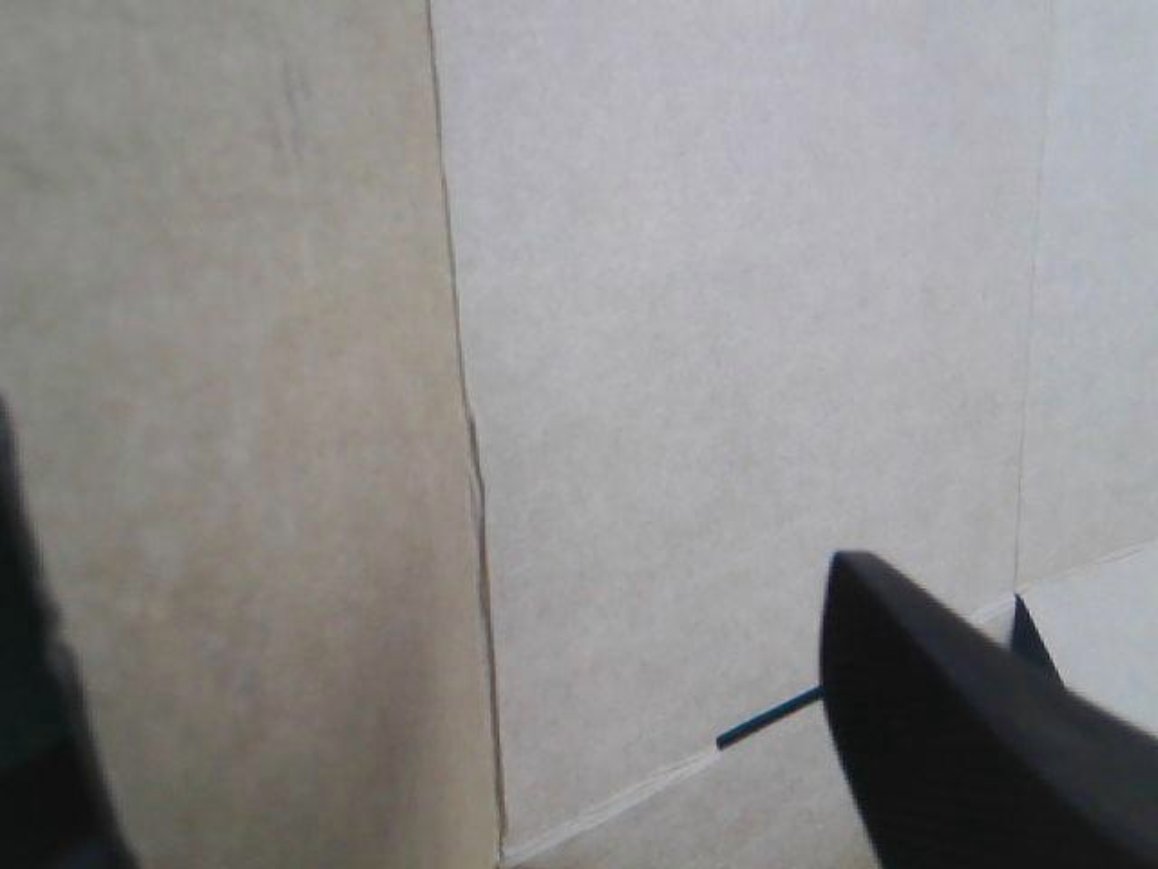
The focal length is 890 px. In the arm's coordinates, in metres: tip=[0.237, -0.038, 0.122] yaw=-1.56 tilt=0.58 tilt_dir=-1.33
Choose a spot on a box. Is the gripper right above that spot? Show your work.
Box: pixel (724, 362)
Spot straight below the gripper: (435, 518)
Gap right in the image ≈ 0.073 m
Gap up in the image ≈ 0.017 m
Image right, in the arm's axes = (cos(yaw), sin(yaw)) = (cos(-1.56), sin(-1.56)) = (0.011, -1.000)
Image up, in the arm's axes = (-sin(yaw), cos(yaw)) = (1.000, 0.011)
Move = gap right × image right + gap up × image up = 0.073 × (0.011, -1.000) + 0.017 × (1.000, 0.011) = (0.018, -0.073) m
New position = tip + move = (0.237, -0.038) + (0.018, -0.073) = (0.255, -0.111) m
Distance to move = √(0.018² + (-0.073)²) = 0.075 m
Lined up (within 0.02 m)? 0.075 ≥ 0.02, so no
